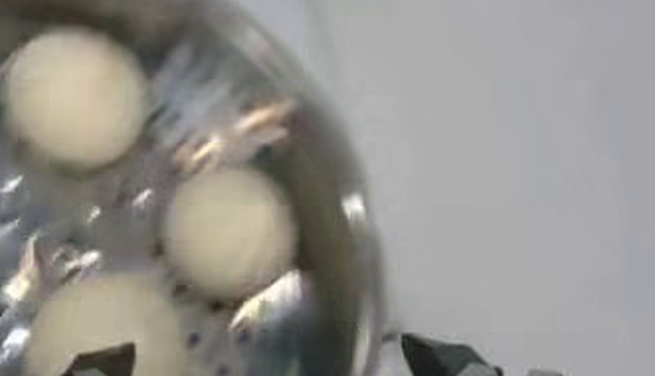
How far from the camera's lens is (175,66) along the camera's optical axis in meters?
0.388

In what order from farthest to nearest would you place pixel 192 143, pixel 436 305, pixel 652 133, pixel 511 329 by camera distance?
pixel 436 305 → pixel 511 329 → pixel 652 133 → pixel 192 143

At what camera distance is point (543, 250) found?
53.4cm

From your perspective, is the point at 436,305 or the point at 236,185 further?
the point at 436,305

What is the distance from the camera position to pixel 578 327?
504mm

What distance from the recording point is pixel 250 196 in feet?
1.160

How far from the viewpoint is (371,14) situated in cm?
70.5

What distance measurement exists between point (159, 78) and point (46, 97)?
3.48 inches

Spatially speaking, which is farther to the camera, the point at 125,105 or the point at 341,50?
the point at 341,50

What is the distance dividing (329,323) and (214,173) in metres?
0.104

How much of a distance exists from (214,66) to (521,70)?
29.0 cm

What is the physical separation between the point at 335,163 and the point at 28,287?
0.573 ft

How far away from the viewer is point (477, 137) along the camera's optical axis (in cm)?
59.1

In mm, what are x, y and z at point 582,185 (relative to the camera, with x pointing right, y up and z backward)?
(189, 2, -516)

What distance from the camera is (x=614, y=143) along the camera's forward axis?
499 millimetres

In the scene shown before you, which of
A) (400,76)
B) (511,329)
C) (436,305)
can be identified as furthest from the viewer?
(400,76)

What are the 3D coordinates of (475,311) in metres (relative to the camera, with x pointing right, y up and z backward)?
(0.124, -0.105, -0.571)

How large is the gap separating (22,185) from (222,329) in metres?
0.131

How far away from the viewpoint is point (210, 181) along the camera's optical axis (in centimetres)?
35.6

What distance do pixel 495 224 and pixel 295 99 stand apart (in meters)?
0.260

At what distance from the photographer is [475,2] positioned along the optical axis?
0.603 meters

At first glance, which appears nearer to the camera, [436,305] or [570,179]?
[570,179]

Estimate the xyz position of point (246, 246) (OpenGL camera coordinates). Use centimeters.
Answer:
(-4.3, -3.1, -34.1)
